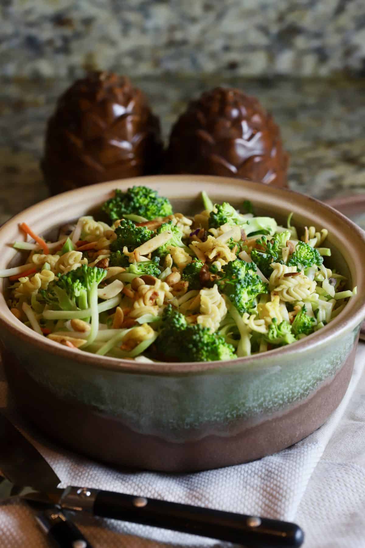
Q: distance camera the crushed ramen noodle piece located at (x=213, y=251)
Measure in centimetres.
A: Around 53.8 centimetres.
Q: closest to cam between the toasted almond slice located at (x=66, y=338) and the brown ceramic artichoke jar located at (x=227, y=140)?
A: The toasted almond slice.
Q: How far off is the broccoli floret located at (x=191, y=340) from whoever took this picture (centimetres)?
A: Around 47.6 centimetres.
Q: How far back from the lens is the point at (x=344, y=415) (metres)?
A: Around 0.541 metres.
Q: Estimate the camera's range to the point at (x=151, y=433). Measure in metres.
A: Around 0.481 metres.
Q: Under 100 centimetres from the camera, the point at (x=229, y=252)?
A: Yes.
